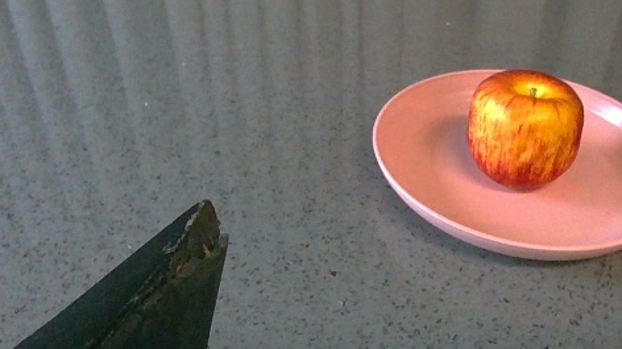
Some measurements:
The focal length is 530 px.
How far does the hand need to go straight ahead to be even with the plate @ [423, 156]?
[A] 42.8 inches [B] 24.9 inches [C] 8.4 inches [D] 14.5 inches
C
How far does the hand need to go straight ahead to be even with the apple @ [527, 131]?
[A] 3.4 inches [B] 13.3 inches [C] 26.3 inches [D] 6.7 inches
D
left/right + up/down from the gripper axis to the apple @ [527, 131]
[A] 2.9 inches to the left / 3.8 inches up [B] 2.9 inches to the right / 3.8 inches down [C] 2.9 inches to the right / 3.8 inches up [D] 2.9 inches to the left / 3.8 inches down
B
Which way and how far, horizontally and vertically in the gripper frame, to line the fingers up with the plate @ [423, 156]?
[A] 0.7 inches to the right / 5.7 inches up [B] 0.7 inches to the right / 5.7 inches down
B
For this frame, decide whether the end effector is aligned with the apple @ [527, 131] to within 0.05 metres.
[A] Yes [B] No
B
